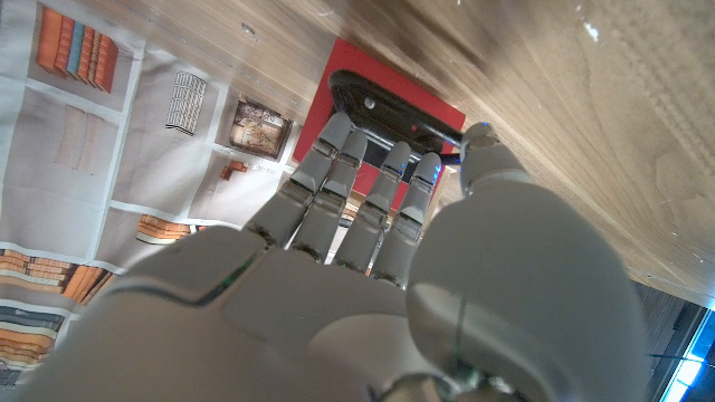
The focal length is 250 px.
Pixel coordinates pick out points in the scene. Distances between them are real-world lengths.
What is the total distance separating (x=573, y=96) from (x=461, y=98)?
0.067 metres

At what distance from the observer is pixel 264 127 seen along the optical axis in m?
0.699

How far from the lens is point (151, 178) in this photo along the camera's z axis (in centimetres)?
64.3

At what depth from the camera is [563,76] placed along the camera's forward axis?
12.0 centimetres

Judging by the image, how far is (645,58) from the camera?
94 mm

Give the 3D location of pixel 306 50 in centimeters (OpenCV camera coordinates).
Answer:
(-5.0, -13.3, 22.5)

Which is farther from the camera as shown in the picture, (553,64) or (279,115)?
(279,115)

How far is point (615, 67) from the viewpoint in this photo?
103 mm

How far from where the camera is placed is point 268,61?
30.5 centimetres

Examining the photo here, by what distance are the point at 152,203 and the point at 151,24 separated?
0.432 m

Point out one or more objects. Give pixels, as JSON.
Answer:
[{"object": "black handle", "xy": [393, 115]}]

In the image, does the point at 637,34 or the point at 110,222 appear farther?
the point at 110,222

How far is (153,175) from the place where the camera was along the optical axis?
644 millimetres

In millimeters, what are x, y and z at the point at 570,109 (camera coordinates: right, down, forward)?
(118, -52, 140)

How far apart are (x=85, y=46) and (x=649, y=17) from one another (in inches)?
34.44

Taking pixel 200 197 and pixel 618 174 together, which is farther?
pixel 200 197

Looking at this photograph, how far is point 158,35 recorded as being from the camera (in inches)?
17.33

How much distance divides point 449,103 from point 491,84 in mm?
44
